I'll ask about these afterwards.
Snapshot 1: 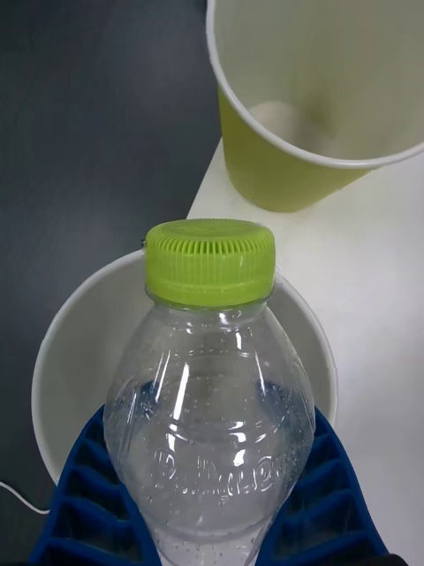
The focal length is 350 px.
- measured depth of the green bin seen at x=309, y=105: 47.0 centimeters.
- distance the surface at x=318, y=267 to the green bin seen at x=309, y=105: 22.1 centimeters.
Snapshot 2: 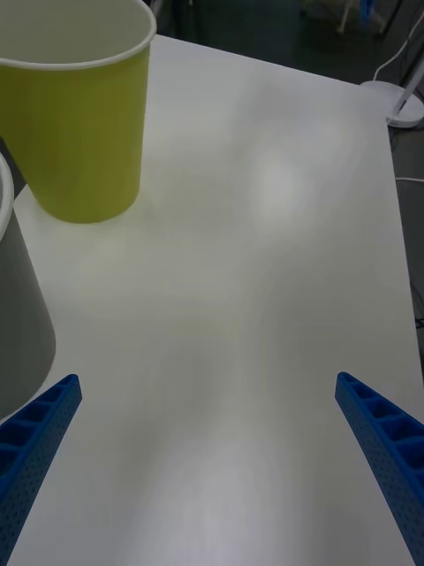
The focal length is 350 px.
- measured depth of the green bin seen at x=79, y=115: 34.8 centimeters.
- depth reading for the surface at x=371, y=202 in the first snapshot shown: 48.1 centimeters.
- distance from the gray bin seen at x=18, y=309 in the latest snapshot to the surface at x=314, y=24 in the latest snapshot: 378.6 centimeters.
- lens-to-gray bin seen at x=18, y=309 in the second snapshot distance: 26.3 centimeters.
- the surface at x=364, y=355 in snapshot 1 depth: 46.8 centimeters.
